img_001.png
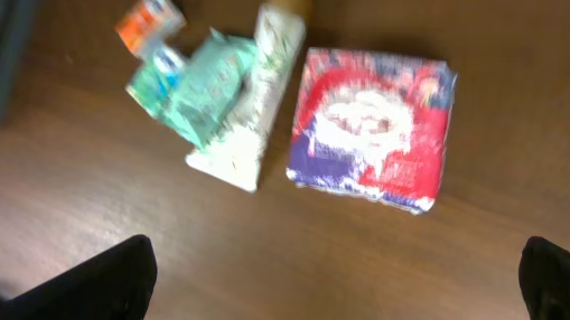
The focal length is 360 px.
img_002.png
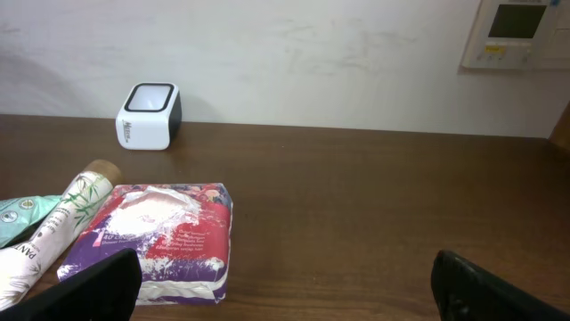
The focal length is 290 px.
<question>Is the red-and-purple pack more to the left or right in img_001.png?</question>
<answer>Right.</answer>
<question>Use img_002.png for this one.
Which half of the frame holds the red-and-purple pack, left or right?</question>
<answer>Left.</answer>
